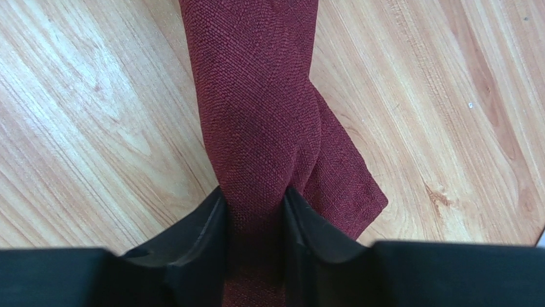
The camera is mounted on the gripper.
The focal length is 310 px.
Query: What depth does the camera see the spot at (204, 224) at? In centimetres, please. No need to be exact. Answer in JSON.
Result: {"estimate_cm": 10}
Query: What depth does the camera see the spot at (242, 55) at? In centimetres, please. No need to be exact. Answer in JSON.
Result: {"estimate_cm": 11}
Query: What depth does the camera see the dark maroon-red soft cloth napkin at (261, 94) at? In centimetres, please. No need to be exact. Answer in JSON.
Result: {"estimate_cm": 12}
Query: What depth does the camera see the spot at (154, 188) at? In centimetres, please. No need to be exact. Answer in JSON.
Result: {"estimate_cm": 14}
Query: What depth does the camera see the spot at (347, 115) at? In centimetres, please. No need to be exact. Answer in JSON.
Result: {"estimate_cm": 17}
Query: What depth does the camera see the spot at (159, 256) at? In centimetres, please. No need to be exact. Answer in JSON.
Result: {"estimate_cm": 7}
